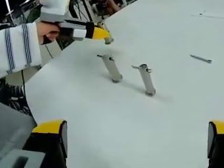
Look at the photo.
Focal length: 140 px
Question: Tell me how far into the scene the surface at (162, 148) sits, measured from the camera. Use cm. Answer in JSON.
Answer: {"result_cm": 17.2}

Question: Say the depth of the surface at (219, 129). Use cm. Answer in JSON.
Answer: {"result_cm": 8.3}

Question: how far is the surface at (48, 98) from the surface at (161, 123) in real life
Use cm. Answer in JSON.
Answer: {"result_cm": 29.8}

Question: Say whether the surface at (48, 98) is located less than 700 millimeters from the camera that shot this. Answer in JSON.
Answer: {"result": true}

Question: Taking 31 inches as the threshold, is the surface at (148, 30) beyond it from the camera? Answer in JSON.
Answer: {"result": false}

